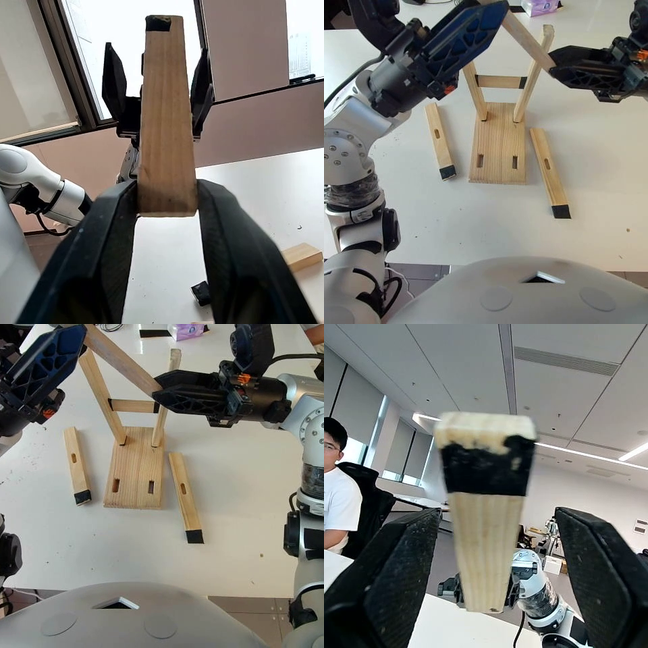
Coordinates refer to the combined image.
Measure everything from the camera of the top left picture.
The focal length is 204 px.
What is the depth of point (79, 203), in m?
0.399
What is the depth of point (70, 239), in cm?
6.2
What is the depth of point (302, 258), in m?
0.365
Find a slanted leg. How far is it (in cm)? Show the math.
Position in the image: (165, 101)
Edge pixels: (141, 116), (191, 116)
Apparent span = 191 - 141 = 50 px
Real span ≈ 3.0 cm
Depth = focal length * real span / apparent span = 204 * 3.0 / 50 = 12.2 cm
